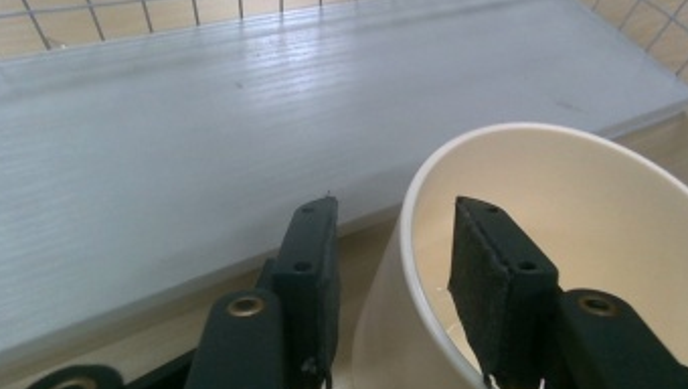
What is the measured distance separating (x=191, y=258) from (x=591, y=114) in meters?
0.22

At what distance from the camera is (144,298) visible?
0.510 ft

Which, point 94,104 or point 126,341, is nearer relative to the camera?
point 126,341

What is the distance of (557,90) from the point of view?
0.25 metres

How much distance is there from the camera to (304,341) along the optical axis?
0.247 ft

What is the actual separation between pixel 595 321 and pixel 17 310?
0.17 m

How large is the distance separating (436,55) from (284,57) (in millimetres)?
88

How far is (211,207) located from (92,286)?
5.1cm

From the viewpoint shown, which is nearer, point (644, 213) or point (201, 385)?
point (201, 385)

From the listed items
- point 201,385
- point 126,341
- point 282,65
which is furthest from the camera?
point 282,65

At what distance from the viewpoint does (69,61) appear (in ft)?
0.73

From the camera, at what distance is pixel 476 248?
0.09m

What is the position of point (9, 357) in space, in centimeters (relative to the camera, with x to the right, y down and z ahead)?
(-10.9, 5.3, 14.3)

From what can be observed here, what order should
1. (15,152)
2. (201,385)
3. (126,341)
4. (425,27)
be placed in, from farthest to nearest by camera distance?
(425,27), (15,152), (126,341), (201,385)

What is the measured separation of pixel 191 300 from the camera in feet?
0.57

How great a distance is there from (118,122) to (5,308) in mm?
90

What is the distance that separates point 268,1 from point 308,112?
0.12m

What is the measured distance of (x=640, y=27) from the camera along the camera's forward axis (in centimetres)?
33.4

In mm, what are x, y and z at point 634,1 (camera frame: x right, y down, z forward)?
(238, -158, 356)

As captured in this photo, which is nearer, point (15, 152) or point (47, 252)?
point (47, 252)

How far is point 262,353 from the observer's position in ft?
0.19

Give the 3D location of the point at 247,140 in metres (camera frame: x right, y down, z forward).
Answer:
(-0.044, -0.024, 0.203)

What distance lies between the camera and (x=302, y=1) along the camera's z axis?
296 millimetres
